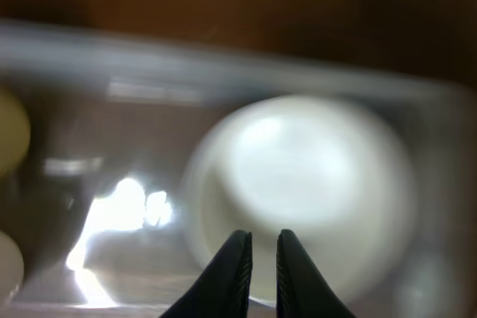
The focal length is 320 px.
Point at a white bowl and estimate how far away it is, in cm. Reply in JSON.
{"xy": [299, 167], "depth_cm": 21.3}
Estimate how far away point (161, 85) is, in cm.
23.2
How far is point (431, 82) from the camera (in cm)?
25.6
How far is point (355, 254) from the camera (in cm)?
22.0
